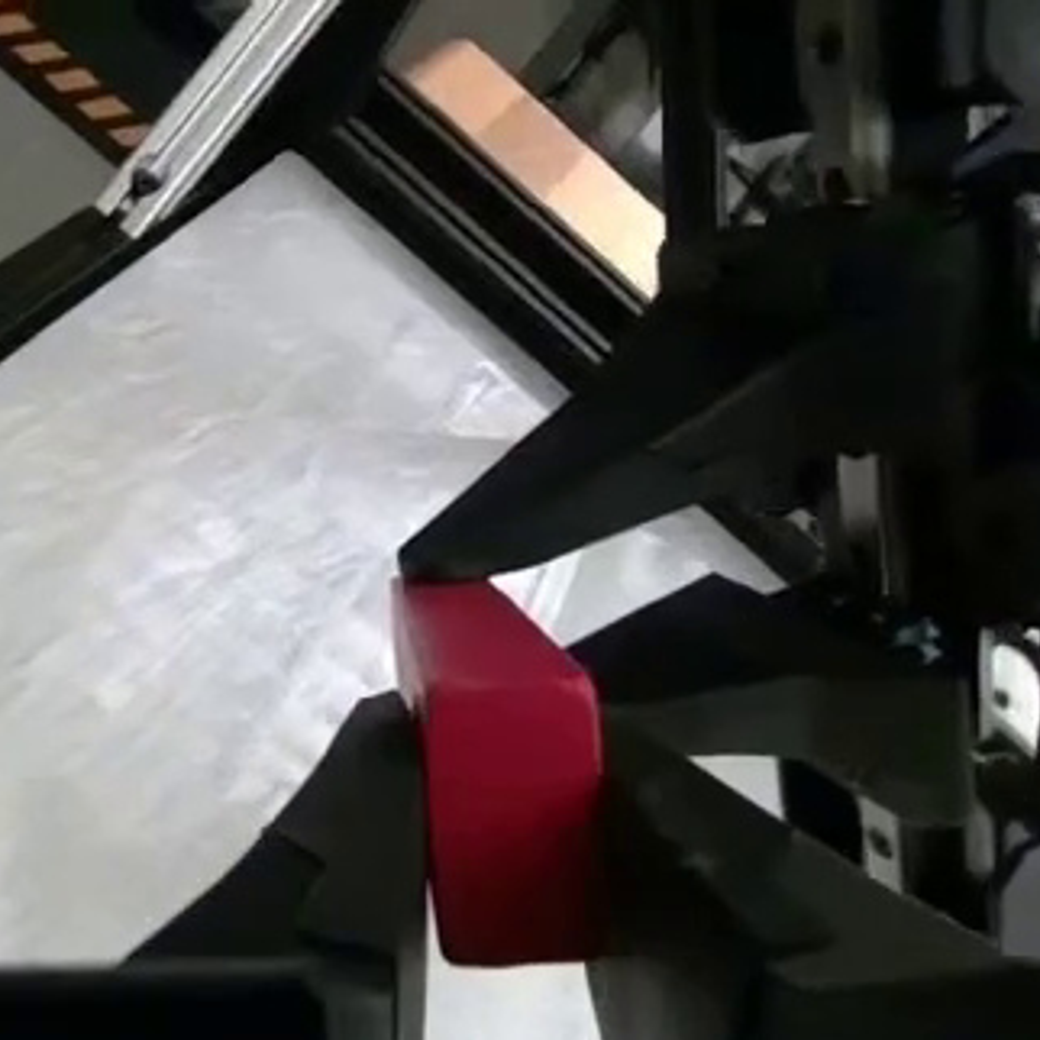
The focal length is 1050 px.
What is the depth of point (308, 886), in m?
0.07
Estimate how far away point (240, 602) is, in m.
0.33
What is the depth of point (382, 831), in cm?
7.7
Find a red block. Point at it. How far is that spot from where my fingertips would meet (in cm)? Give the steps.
Where the fingertips would meet: pixel (477, 762), depth ≈ 10.9 cm
Red block: pixel (495, 683), depth ≈ 8.9 cm
Forward = object depth − fingertip depth = 8.9 − 10.9 = -2.0 cm
Right of the fingertips ≈ 0.0 cm
Down from the fingertips ≈ -1.0 cm
Distance = √(forward² + right² + down²) = √((-2.0)² + 0.0² + (-1.0)²) = 2.2 cm
